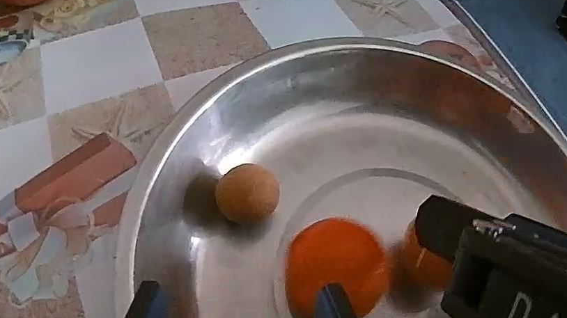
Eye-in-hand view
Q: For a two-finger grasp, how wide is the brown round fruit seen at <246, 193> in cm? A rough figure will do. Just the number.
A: 3
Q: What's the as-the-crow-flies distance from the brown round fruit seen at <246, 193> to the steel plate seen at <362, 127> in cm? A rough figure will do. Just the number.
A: 8
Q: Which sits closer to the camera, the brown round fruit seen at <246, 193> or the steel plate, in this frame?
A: brown round fruit
